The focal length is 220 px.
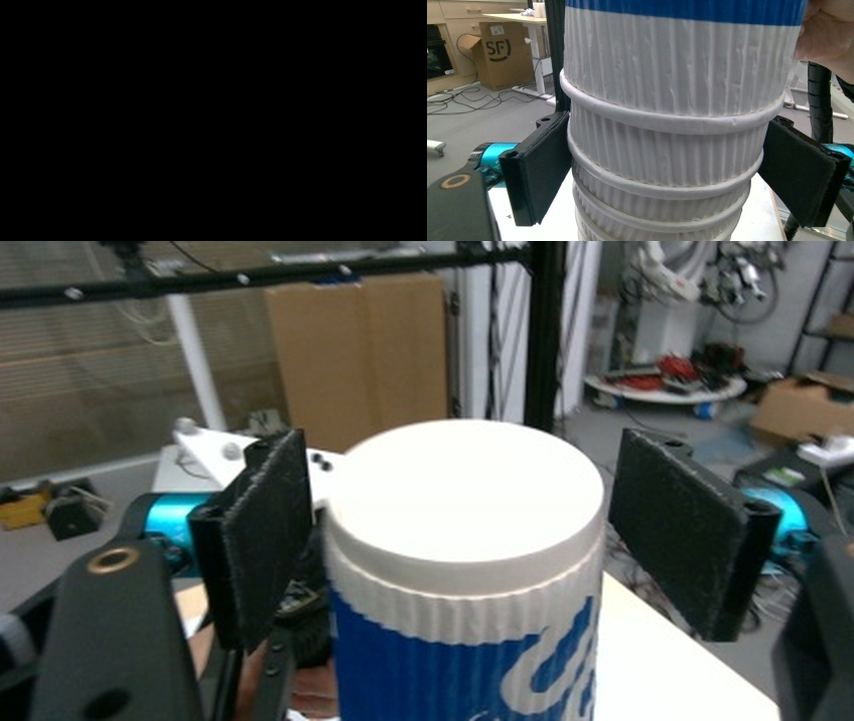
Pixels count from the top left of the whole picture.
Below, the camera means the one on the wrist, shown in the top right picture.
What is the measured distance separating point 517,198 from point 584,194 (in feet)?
0.064

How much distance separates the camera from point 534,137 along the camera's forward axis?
0.070 metres

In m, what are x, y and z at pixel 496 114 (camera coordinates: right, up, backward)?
(-1.222, 0.055, -1.834)

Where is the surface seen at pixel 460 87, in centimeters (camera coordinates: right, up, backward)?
(-185.2, 33.7, -223.1)

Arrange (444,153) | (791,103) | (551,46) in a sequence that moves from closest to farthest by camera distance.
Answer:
(551,46), (444,153), (791,103)

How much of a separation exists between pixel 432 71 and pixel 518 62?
716mm

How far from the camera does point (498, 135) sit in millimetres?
1578

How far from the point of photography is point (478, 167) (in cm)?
7.5

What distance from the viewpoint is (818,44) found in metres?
0.143

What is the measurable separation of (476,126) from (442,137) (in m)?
0.202

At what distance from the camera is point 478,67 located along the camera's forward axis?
222.3 cm

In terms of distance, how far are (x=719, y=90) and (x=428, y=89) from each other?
282.3 centimetres

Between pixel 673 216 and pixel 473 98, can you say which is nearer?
pixel 673 216

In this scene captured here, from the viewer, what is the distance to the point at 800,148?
2.80 inches

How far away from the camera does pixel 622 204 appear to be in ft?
0.207

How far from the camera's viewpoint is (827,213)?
6.8 centimetres

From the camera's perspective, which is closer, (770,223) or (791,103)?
(770,223)

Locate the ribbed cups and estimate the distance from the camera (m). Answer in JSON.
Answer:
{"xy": [669, 151], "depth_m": 0.053}
